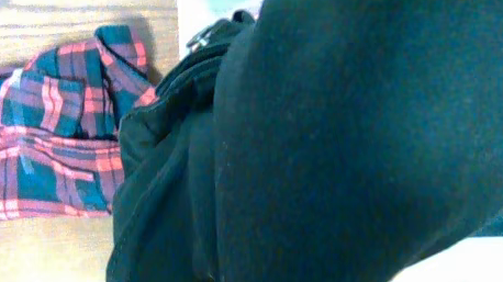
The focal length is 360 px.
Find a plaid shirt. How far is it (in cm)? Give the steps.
Location: (21, 137)
Edges: (26, 63), (36, 217)
Size in pixels = sqrt((36 - 26)^2 + (217 - 63)^2) = 154 px
Actual size: about 17.8 cm
Depth = focal length * actual size / size in pixels = 360 * 17.8 / 154 = 41.6 cm
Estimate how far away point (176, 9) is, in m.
0.456
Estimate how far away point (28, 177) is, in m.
0.401
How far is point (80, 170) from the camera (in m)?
0.382
